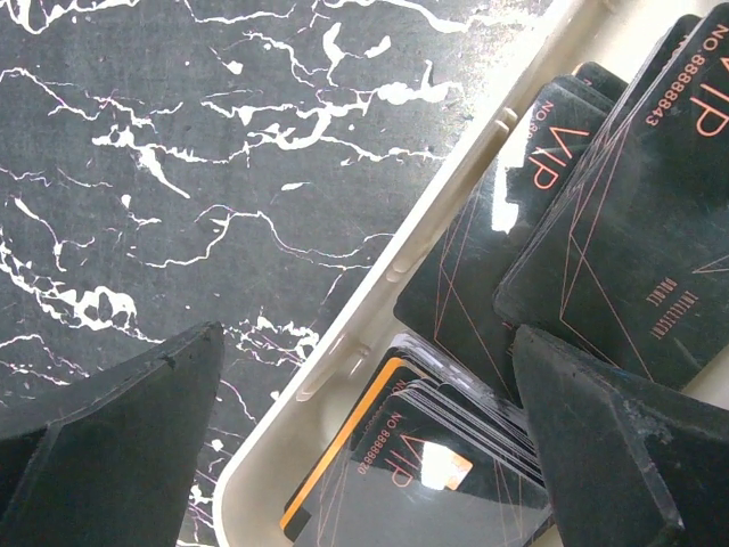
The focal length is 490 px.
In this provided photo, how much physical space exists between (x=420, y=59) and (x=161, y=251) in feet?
0.515

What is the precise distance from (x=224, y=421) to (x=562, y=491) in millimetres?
189

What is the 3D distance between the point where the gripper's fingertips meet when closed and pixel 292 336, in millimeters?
94

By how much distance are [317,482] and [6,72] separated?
10.68 inches

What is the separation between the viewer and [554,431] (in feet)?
0.384

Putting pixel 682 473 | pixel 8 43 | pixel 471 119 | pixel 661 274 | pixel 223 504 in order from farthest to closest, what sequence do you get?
pixel 8 43 > pixel 471 119 > pixel 223 504 > pixel 661 274 > pixel 682 473

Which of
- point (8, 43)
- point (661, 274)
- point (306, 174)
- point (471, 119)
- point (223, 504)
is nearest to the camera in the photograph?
point (661, 274)

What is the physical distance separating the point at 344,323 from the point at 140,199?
0.166m

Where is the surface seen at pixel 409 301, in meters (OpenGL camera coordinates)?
(0.014, -0.009, -0.158)

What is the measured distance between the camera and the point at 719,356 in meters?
0.132

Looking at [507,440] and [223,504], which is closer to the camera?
[507,440]

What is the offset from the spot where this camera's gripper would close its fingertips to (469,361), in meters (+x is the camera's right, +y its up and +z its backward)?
(0.033, -0.009, -0.007)

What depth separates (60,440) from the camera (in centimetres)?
7.4

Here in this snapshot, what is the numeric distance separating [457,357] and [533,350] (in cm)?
3.1

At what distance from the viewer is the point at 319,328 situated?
0.231 metres

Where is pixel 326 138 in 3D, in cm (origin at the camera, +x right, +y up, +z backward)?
(-1.7, 5.9, -21.5)

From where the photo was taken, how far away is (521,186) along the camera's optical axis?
141 mm

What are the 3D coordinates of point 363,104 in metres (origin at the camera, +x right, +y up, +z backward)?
(0.000, 0.071, -0.207)

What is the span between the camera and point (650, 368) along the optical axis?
0.432ft

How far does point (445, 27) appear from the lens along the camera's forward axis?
19.2cm

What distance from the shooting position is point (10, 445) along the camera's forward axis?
0.211ft

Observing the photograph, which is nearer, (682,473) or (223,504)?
(682,473)

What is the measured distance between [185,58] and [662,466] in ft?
0.794

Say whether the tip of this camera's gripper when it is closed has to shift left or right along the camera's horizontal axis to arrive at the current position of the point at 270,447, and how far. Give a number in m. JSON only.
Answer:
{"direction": "left", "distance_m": 0.033}

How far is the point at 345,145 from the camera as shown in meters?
0.213

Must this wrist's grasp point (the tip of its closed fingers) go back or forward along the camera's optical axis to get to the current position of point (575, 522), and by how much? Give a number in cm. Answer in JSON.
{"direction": "back", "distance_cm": 4.4}
